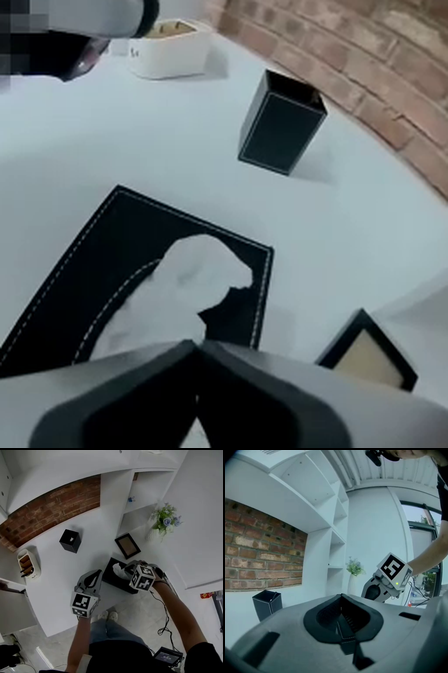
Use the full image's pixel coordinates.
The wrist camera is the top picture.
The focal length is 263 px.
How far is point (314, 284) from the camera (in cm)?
29.1
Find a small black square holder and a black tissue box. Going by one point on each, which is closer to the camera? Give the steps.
Small black square holder: pixel (280, 125), depth ≈ 33.7 cm
Black tissue box: pixel (62, 289), depth ≈ 13.0 cm
Comparison: 13.0 < 33.7
Answer: black tissue box
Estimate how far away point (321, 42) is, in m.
0.459
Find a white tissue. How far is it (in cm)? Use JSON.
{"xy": [191, 275], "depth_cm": 14.4}
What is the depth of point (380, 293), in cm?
29.4
